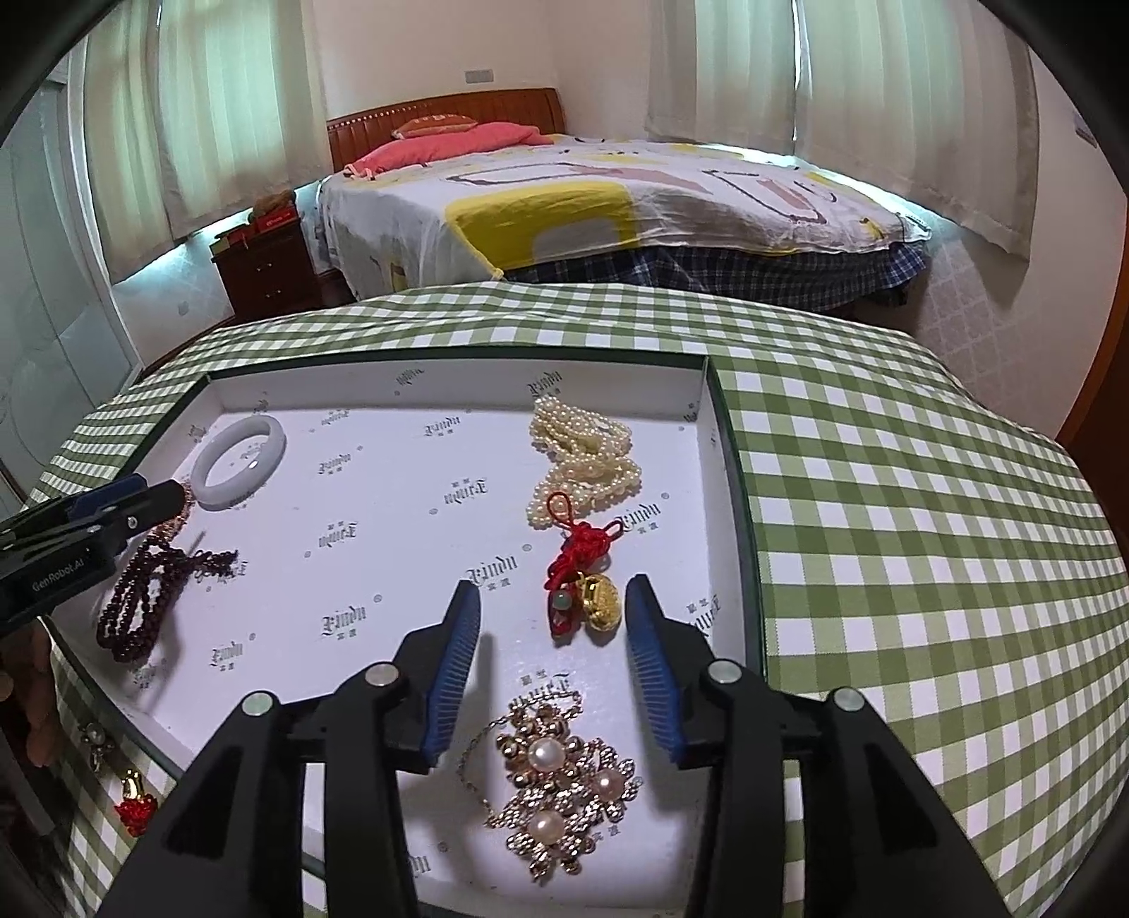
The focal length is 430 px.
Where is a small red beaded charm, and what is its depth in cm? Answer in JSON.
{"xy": [586, 543], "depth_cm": 14.3}
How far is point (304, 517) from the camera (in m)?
0.178
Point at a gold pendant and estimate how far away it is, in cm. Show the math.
Pixel: (598, 591)
Edges: (594, 574), (607, 631)
Span in pixels = √((607 − 594)² + (631 − 574)²) = 58 px
True span ≈ 1.9 cm
Depth = focal length × true span / span in pixels = 430 × 1.9 / 58 = 14.1 cm
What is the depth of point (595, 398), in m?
0.206
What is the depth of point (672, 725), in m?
0.067
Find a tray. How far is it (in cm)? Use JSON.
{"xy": [401, 486], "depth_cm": 18.7}
